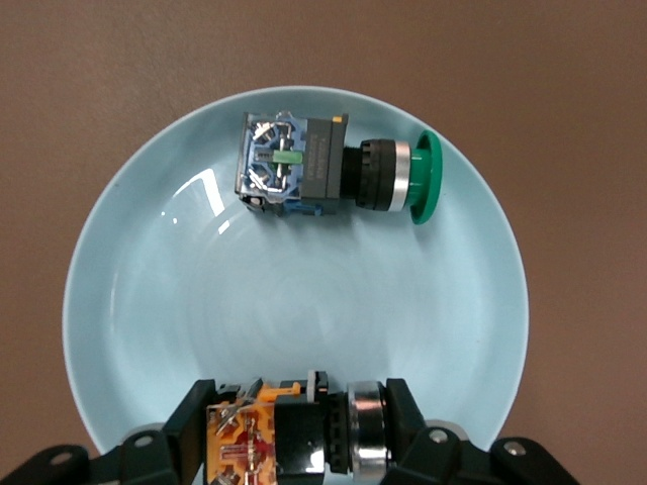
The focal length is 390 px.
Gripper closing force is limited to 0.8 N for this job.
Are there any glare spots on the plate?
Yes, bright reflections show on the left side of the plate.
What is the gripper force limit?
The gripper closing force limit is 0.8 N.
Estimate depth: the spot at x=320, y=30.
7.3 inches, roughly.
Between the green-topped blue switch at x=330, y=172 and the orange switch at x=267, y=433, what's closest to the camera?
Pretty sure it's the orange switch.
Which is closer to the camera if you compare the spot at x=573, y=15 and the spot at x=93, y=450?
The nearer one is the spot at x=93, y=450.
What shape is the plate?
Round
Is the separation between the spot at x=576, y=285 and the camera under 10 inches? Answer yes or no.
Yes.
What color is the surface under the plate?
Plain brown
